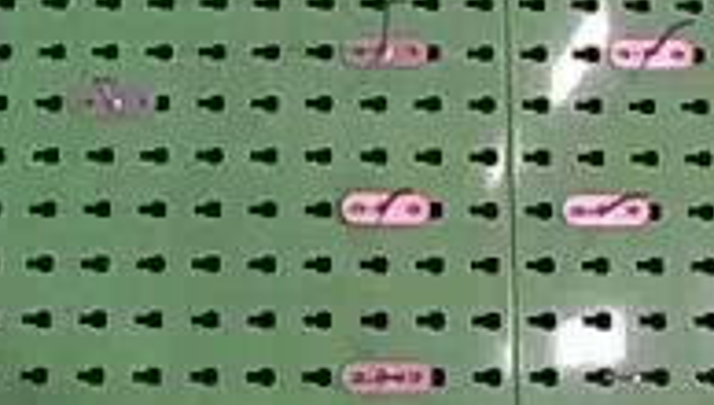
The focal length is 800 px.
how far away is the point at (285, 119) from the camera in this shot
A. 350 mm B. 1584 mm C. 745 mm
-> C
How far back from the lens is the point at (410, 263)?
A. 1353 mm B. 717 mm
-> B
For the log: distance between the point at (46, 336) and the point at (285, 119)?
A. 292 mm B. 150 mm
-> A
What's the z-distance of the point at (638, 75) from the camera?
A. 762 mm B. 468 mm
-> A
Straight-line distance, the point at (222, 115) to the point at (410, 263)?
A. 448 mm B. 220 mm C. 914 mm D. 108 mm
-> B
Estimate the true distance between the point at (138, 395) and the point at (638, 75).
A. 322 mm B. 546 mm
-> B
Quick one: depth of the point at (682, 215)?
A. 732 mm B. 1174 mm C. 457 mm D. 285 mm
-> A
